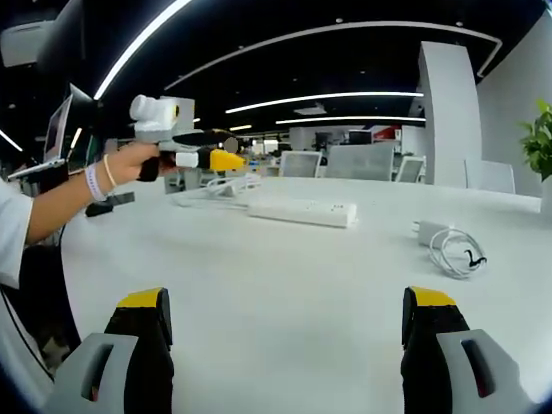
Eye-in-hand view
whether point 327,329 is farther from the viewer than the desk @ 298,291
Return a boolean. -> False
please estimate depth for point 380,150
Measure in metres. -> 1.099 metres.
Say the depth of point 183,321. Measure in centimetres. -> 13.4 centimetres.
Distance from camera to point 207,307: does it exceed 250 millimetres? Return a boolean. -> False
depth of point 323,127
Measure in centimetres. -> 485.6 centimetres.
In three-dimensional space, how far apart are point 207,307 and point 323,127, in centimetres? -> 526.7 centimetres.
